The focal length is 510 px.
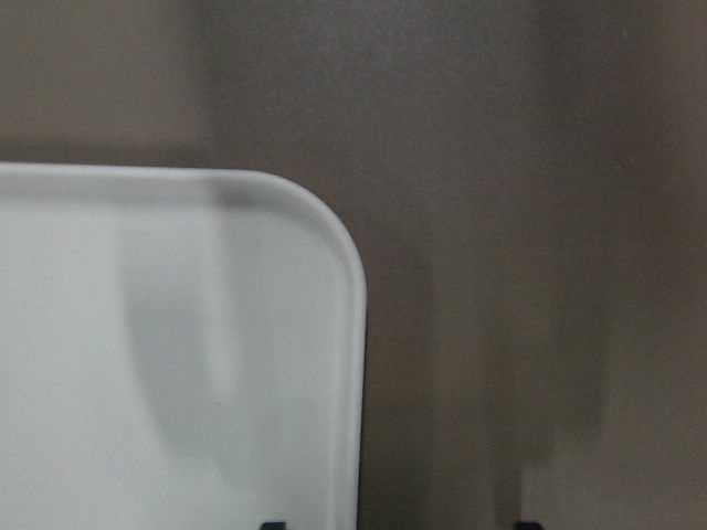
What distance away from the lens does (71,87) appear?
0.514ft

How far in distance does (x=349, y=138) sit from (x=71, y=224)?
9.1 cm

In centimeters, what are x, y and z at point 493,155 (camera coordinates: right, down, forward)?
(4.0, -3.2, 14.9)

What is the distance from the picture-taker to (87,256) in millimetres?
160

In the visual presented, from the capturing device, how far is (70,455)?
16.3 cm

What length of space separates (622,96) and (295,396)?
0.131 metres

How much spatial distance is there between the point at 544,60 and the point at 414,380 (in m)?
0.101

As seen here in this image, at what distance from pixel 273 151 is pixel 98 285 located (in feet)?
0.227

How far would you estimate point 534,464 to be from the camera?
0.508ft

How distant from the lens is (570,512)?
6.10 inches

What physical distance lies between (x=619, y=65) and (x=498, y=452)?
4.66 inches

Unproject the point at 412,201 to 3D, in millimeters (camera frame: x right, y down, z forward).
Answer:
(17, -18, 152)

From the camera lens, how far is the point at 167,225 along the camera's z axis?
0.157m

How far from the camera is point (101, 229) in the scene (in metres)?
0.159

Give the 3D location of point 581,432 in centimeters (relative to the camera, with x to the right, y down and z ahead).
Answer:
(6.8, 5.1, 15.3)

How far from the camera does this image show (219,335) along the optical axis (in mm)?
159

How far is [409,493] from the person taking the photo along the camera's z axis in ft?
0.519

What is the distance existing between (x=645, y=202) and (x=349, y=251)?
0.087 meters
